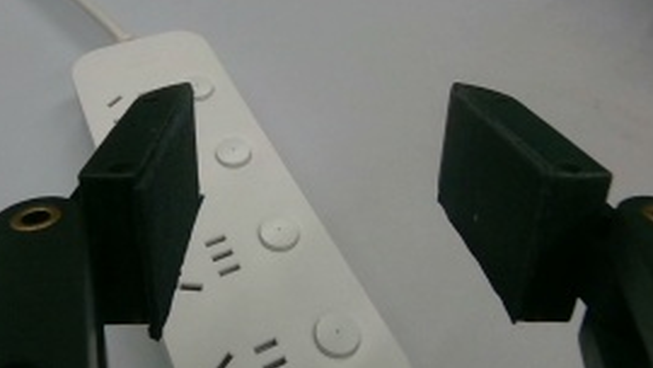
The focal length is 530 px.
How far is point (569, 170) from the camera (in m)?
0.076
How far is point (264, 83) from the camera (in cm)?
29.7
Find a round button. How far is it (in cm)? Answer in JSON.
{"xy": [337, 330], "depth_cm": 17.0}
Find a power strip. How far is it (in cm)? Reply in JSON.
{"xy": [291, 364], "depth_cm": 16.4}
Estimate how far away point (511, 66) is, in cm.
31.7
